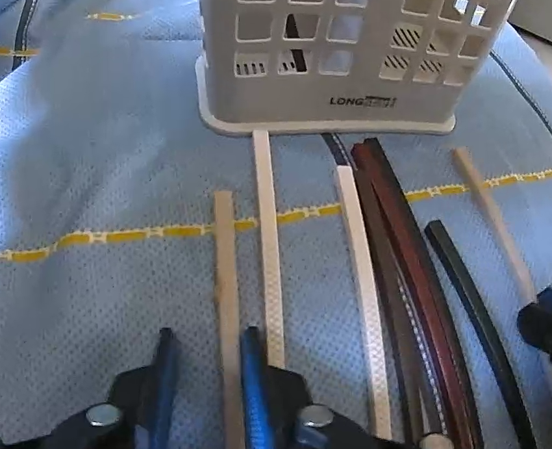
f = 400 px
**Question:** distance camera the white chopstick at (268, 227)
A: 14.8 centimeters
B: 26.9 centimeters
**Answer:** A

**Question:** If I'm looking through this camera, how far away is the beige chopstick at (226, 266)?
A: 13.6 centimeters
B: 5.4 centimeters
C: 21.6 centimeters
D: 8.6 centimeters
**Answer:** A

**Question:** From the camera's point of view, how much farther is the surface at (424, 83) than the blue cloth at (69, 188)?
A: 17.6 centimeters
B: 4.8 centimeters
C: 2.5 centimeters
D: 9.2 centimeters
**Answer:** C

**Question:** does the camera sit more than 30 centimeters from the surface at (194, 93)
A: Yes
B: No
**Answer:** B

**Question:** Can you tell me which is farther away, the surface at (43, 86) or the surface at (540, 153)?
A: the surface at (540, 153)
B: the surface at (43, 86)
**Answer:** A

